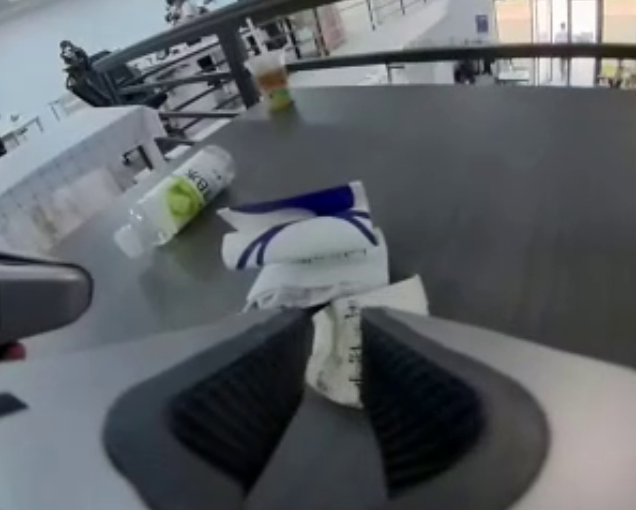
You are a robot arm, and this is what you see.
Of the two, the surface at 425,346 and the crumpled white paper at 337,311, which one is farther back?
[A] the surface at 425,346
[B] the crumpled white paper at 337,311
B
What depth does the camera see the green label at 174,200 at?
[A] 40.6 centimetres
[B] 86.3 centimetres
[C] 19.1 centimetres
A
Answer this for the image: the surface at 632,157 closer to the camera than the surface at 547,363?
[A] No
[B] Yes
A
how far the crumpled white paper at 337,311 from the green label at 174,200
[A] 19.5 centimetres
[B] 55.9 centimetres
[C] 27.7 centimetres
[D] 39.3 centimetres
C
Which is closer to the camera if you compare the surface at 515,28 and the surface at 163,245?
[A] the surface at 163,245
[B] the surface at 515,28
A
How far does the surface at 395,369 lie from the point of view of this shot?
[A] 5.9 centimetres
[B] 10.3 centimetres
B
